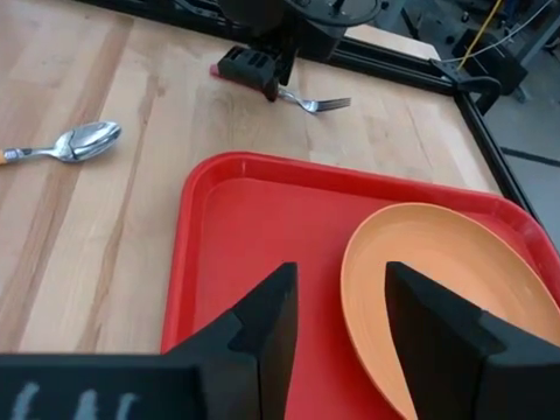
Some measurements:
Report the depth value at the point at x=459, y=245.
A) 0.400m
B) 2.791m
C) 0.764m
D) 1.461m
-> A)
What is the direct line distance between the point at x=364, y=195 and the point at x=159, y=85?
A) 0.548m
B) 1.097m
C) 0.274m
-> C)
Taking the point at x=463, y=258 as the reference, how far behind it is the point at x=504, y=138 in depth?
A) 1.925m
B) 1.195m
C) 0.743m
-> A)
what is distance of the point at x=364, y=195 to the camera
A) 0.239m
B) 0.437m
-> B)
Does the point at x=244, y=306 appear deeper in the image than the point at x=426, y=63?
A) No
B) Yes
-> A)
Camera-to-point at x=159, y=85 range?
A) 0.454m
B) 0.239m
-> A)
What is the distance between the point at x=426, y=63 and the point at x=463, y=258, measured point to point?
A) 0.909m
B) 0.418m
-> B)
